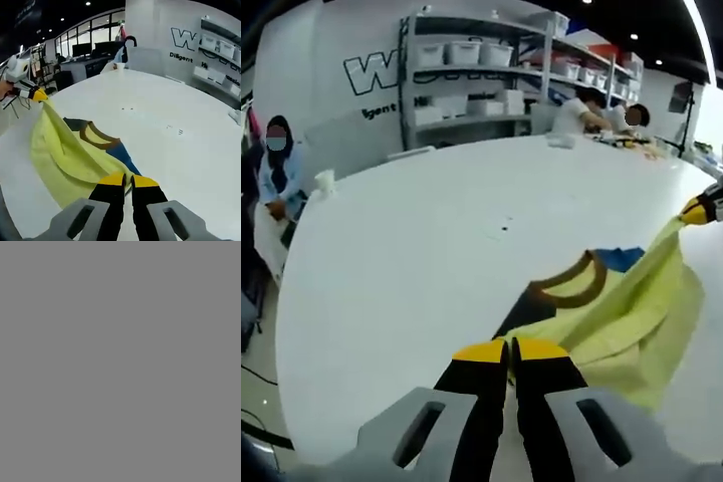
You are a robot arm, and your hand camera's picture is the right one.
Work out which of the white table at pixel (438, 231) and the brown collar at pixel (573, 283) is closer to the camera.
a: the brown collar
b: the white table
a
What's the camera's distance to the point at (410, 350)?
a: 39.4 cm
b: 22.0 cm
b
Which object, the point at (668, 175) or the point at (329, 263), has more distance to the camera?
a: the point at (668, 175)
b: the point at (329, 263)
a
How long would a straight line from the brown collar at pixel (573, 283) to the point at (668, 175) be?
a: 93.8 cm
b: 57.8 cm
a
